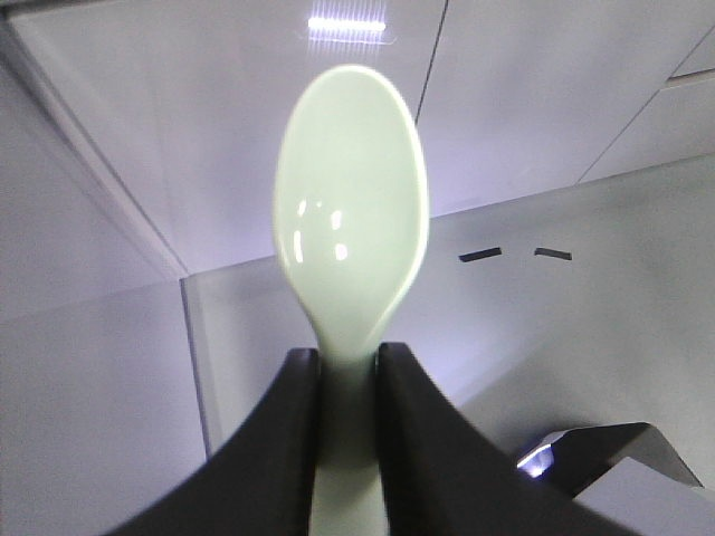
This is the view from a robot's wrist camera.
Need to know the nearer one: the point at column 476, row 229 or the point at column 441, row 122.
Answer:
Of the point at column 476, row 229 and the point at column 441, row 122, the lower depth value goes to the point at column 441, row 122.
If you measured straight from the mint-green spoon at pixel column 352, row 223 to the point at column 441, row 122 with a ruler, what would you get (centimetres)?
Answer:
The actual distance between the mint-green spoon at pixel column 352, row 223 and the point at column 441, row 122 is close to 73.9 cm.
Depth comparison between the point at column 578, row 312 and the mint-green spoon at pixel column 352, row 223: which is farther?
Answer:
Comparing the mint-green spoon at pixel column 352, row 223 and the point at column 578, row 312, the more distant object is the point at column 578, row 312.
Can you tell how far the point at column 307, row 199 is from the camera (centimetres)?
Answer:
The point at column 307, row 199 has a depth from the camera of 12.6 cm.
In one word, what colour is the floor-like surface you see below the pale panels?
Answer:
Grey
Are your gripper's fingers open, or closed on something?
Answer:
They're closed on a pale green handle.
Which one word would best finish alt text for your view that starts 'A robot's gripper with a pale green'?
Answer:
Spoon
